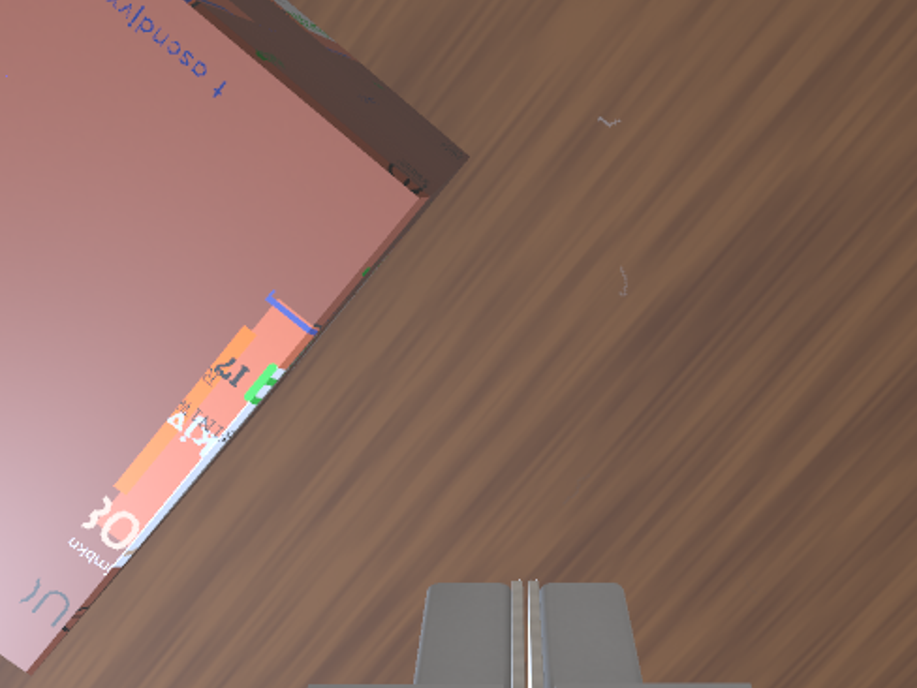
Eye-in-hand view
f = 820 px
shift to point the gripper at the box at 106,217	left: 4.7 centimeters; up: 6.1 centimeters
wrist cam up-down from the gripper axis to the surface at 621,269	up: 2.8 centimeters
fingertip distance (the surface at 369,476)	9.3 centimeters
